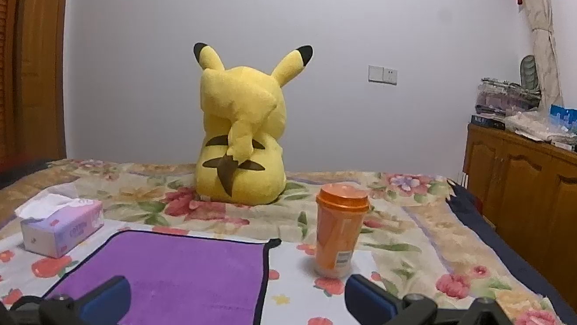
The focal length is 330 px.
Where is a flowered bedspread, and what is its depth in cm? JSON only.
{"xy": [424, 251], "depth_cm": 60.0}
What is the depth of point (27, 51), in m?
1.441
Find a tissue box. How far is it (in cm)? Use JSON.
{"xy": [53, 235], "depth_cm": 47.8}
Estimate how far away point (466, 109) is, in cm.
154.1
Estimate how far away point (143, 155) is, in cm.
194.6
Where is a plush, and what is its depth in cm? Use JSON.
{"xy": [238, 166], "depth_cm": 78.5}
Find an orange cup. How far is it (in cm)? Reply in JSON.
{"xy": [343, 205], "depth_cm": 44.8}
